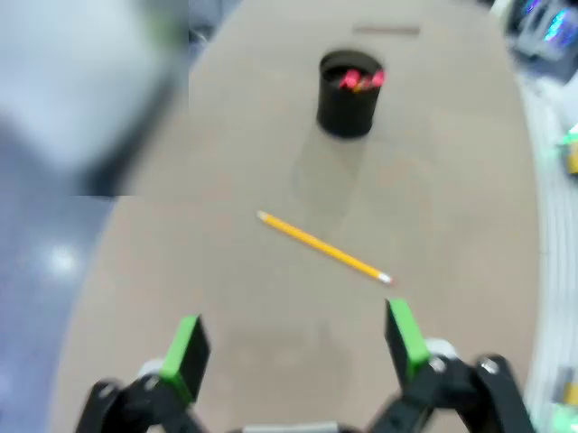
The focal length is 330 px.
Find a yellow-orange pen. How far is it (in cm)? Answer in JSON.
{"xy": [287, 229], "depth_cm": 39.5}
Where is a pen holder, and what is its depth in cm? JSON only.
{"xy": [346, 110], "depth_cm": 38.7}
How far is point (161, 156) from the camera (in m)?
0.45
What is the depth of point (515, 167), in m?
0.42
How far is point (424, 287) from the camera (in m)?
0.36
